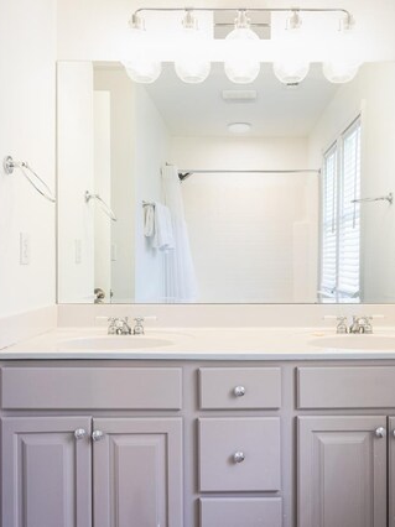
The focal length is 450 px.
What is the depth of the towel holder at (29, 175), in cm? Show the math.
Edges: (2, 163), (55, 197)
True span ≈ 23.7 cm
Span in the image = √((55 − 2)² + (197 − 163)²) = 63 px
Depth = focal length × true span / span in the image = 450 × 23.7 / 63 = 169.3 cm
